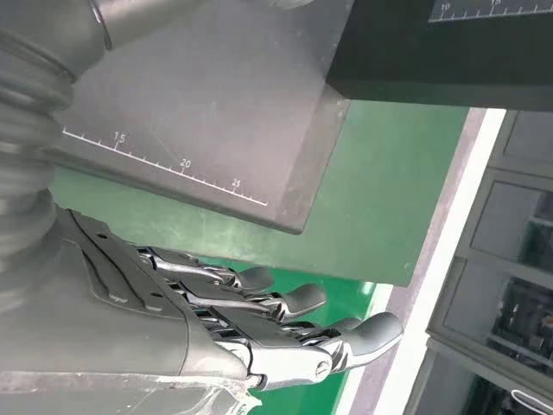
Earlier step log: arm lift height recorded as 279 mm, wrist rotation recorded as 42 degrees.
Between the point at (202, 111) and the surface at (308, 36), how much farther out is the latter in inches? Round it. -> ~2 inches
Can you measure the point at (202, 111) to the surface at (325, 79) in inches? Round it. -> ~6 inches
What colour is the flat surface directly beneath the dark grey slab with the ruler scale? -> The slab rests on a flat green surface.
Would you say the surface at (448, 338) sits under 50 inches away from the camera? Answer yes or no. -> no
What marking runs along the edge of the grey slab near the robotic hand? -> A white numbered ruler scale
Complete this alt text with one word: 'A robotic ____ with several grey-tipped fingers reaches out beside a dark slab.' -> Hand
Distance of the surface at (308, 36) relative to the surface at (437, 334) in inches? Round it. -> ~109 inches
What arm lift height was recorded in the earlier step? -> 279 mm
